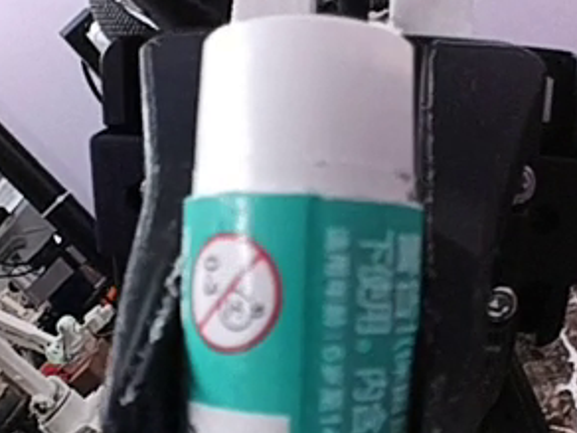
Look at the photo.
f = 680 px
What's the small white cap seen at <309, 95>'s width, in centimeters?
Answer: About 1.9 centimeters
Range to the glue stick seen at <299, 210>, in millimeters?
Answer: About 54 millimeters
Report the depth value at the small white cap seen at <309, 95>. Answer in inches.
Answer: About 2.2 inches
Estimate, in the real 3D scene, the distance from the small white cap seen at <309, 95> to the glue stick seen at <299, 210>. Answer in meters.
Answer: About 0.010 meters
